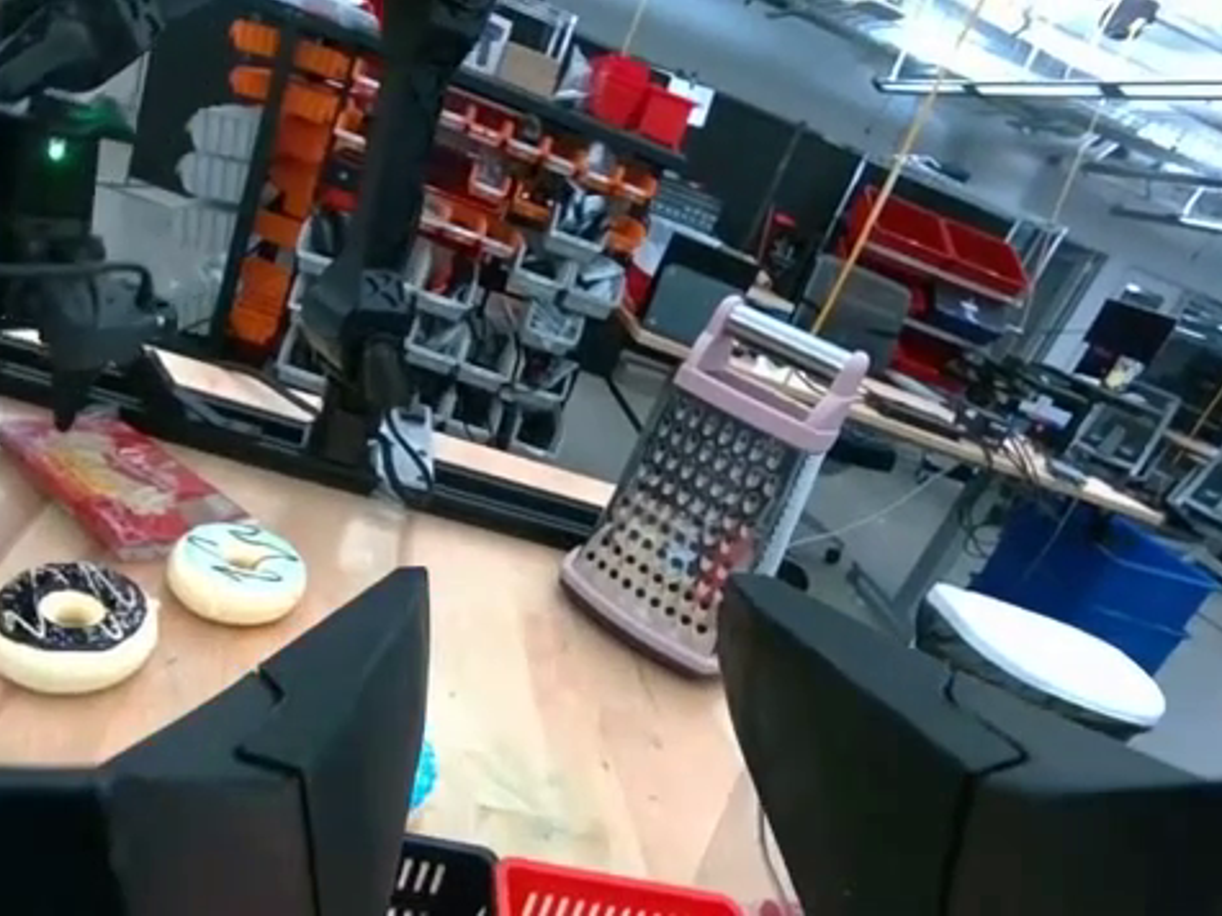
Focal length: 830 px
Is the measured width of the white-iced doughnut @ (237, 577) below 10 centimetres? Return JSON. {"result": true}
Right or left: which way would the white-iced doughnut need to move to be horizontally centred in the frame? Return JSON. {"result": "right"}
